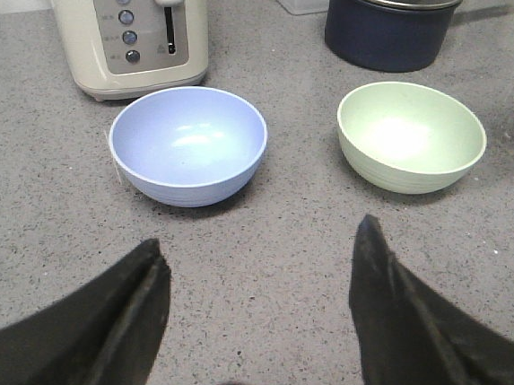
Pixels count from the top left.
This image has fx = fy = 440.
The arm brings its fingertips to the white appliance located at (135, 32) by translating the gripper 125 mm left, 50 mm up and 356 mm forward.
